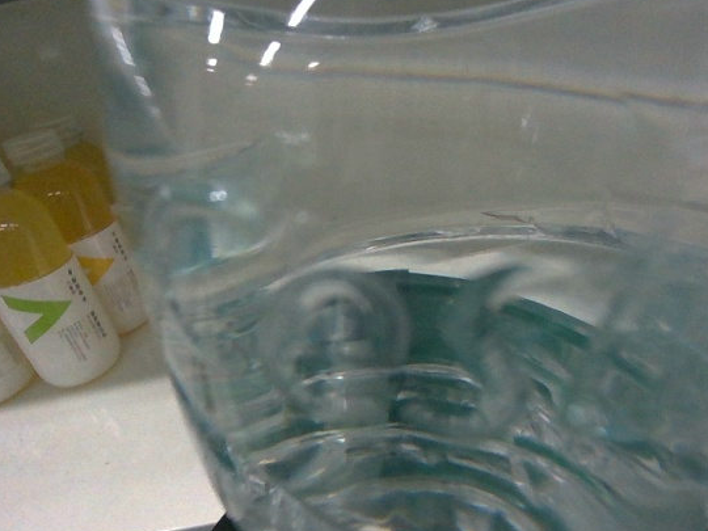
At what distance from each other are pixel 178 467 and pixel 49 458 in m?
0.106

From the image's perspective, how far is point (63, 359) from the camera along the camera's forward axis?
0.407 metres

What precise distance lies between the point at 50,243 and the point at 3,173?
2.23 inches

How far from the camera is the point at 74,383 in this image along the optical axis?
0.419 metres

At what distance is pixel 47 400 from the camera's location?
42.4 cm

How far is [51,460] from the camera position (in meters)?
0.367

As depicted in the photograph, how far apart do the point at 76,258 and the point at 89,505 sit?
0.630 feet

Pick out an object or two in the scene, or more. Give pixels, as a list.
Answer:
- water (442,340)

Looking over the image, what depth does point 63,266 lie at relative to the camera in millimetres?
403

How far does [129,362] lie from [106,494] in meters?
0.138

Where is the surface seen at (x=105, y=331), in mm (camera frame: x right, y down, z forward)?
(-204, 54, 435)

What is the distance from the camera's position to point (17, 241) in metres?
0.380

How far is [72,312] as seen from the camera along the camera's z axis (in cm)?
40.6

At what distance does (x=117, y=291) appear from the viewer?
1.493 ft

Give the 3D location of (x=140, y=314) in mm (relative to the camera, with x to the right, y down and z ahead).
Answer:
(-195, 45, 484)
